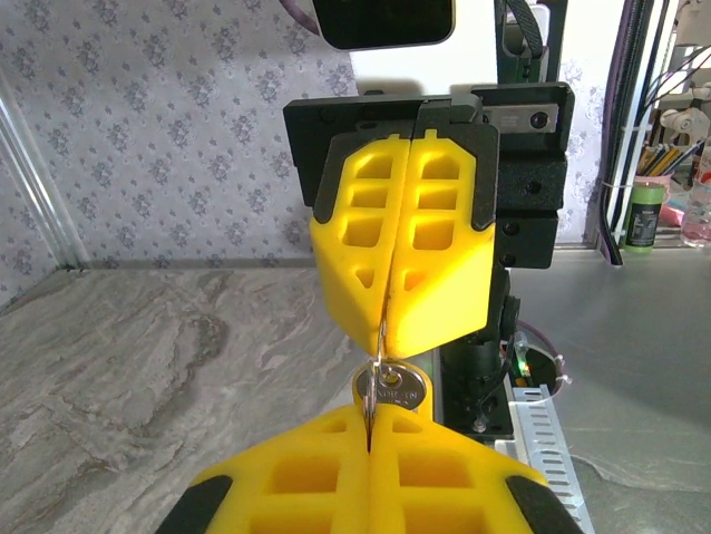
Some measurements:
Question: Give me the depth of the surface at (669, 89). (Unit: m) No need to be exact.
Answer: About 0.59 meters from the camera.

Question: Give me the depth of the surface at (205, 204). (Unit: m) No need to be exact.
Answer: About 0.82 meters from the camera.

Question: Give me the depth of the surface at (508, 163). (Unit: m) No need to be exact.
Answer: About 0.16 meters from the camera.

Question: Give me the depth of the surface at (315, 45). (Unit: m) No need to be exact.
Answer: About 0.66 meters from the camera.

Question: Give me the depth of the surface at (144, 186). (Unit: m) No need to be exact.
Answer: About 0.82 meters from the camera.

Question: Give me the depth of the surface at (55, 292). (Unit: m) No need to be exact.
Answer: About 0.77 meters from the camera.

